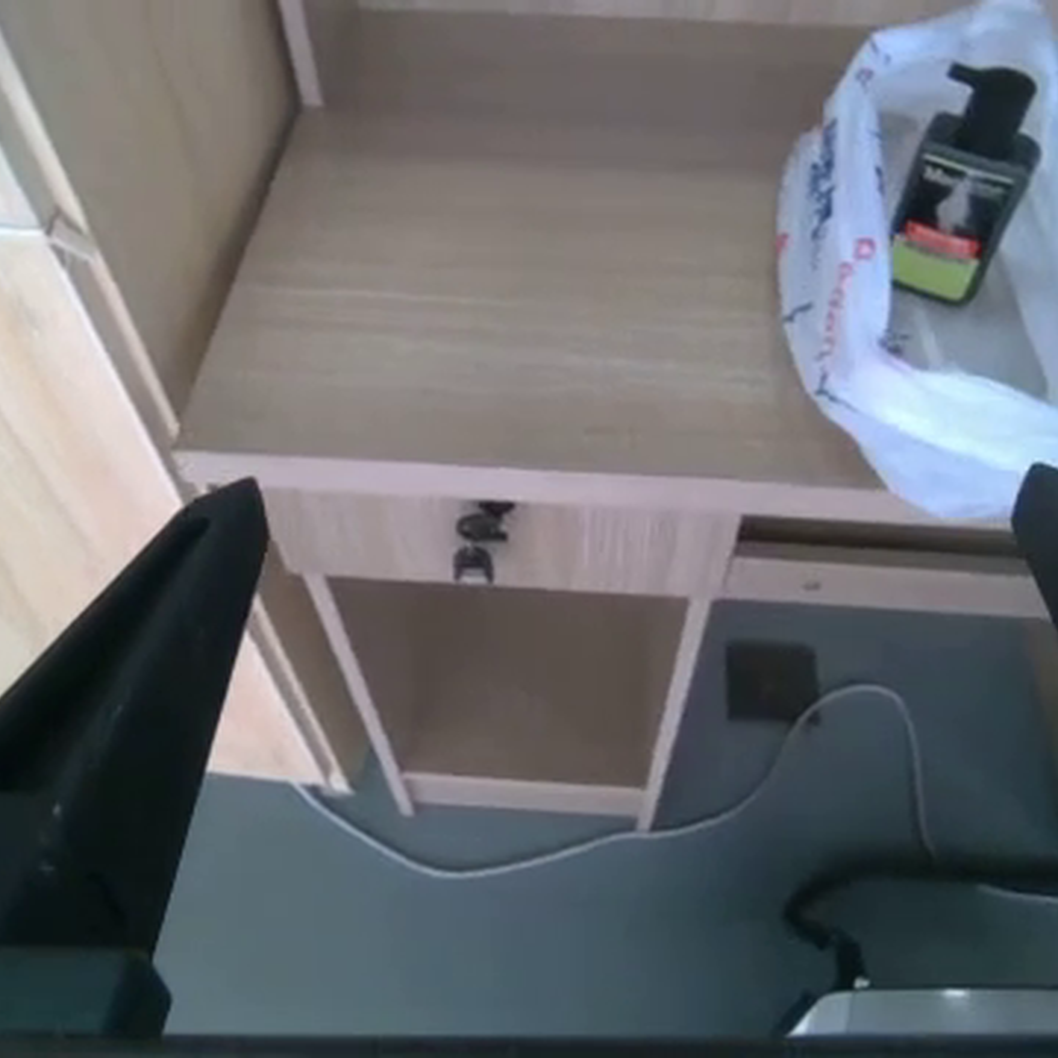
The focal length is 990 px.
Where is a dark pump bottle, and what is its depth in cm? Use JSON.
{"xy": [974, 163], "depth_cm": 52.7}
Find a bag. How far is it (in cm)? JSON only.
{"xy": [974, 392], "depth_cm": 44.5}
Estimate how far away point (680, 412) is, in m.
0.55
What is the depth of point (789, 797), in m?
1.15
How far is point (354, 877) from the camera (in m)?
1.10
